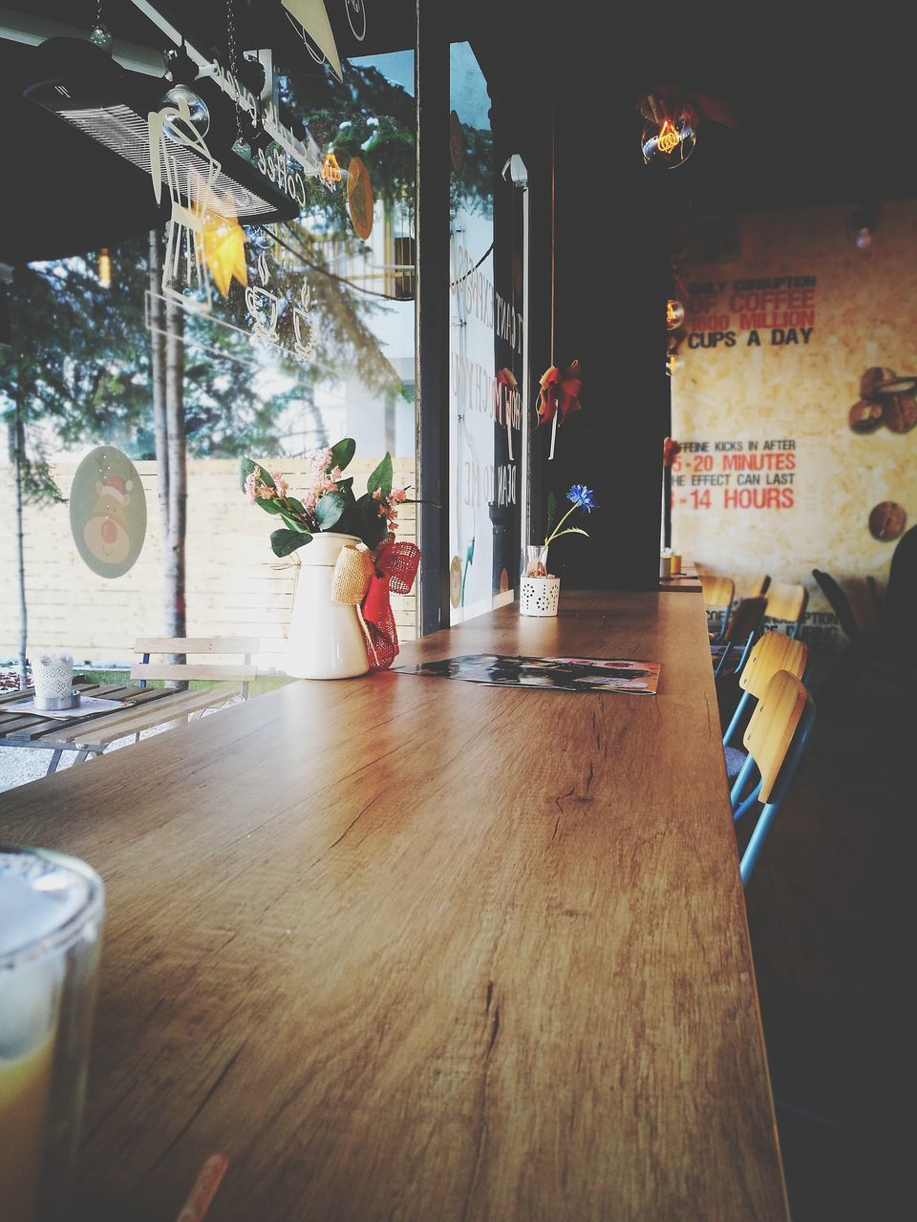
For this image, determine the depth of the flower arrangement at <326, 498>. (in millimetres) Answer in JSON.
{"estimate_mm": 1077}
Estimate the distance from the camera to the small white vase at <323, 618>. (in millimetres) Answer in JSON.
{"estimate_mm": 1081}
Given 500mm, is the magazine on table nearer the camera than that? Answer in JSON.
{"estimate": false}
Assess if the red ribbon bow at <379, 601> is at a larger distance from the camera than the glass window pane at <483, 351>. Answer in JSON.
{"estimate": false}
Which is farther from the spot the photo was taken from, pixel <634, 207> or pixel <420, 115>? Answer in JSON.
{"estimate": "pixel <634, 207>"}
Looking from the camera, how much further away is pixel <41, 307> than pixel <175, 1040> (millimetres)? Answer in JSON.
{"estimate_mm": 605}
